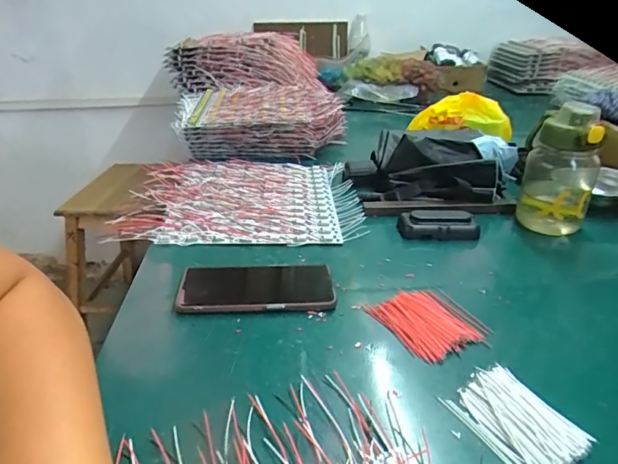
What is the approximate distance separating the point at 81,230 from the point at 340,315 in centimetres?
98.3

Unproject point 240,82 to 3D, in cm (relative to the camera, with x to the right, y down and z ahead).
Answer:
(-17.9, -39.2, 114.8)

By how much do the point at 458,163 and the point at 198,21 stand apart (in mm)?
983

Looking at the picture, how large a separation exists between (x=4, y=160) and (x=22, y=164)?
5.9 centimetres

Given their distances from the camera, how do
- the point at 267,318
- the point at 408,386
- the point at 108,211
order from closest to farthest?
the point at 408,386
the point at 267,318
the point at 108,211

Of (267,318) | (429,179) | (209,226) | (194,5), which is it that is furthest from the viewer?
(194,5)

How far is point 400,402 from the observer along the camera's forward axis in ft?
1.180

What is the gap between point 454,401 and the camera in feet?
1.174

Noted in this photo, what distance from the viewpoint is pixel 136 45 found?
1343 mm

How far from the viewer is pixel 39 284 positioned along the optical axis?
31.2 centimetres

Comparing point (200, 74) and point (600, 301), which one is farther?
point (200, 74)

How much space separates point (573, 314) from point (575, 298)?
3.1 centimetres

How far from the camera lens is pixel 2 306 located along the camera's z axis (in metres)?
0.275

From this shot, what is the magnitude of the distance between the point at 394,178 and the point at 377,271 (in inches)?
8.73

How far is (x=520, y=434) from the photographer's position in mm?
326

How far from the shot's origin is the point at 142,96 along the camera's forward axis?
1.387 m

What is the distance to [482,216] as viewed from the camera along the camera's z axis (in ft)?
2.093

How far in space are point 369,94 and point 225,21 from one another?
493 mm

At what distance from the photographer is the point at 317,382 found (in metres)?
0.372

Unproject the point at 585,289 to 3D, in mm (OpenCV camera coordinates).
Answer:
(308, 64, 486)

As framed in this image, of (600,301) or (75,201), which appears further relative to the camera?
(75,201)

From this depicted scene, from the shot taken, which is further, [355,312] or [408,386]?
[355,312]

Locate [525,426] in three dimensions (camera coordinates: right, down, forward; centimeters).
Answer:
(16.1, 14.4, 32.8)
